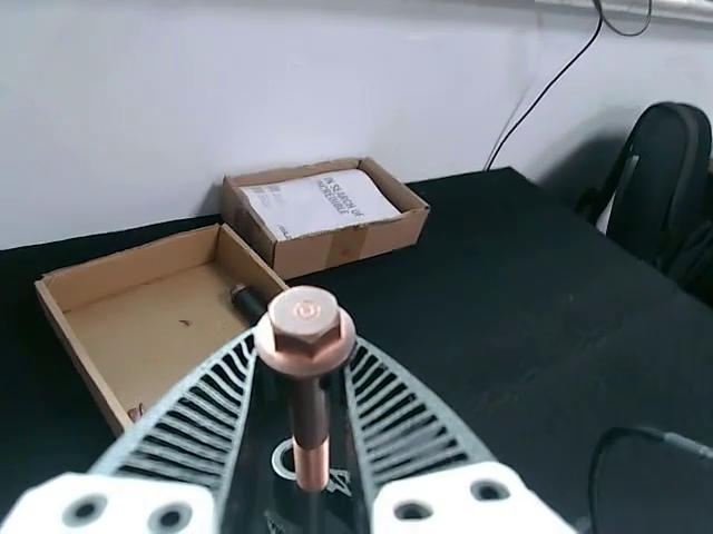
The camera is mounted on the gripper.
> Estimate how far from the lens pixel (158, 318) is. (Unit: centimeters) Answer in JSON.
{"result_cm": 39}
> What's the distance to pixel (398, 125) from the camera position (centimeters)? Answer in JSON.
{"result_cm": 62}
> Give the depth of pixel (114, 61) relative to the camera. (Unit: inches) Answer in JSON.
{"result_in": 15}
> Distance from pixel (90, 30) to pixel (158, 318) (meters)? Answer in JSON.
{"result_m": 0.21}
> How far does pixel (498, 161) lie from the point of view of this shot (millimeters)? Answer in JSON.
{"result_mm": 785}
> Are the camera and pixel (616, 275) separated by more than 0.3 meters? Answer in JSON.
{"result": true}
